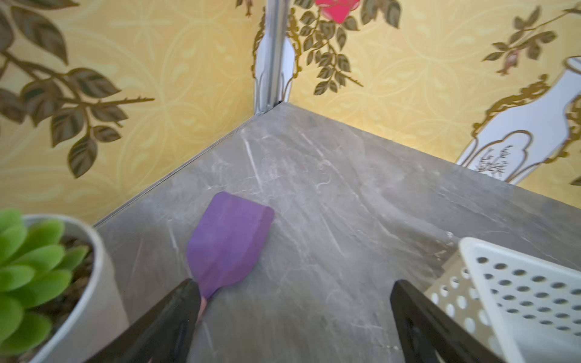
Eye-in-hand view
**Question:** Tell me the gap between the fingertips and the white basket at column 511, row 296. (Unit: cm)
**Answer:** Something like 23.3 centimetres.

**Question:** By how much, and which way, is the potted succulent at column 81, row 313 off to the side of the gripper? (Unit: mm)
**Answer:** Roughly 92 millimetres to the left for the potted succulent at column 81, row 313.

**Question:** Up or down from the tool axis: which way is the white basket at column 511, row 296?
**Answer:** For pointing at the white basket at column 511, row 296, the required vertical shift in the gripper's own frame is down.

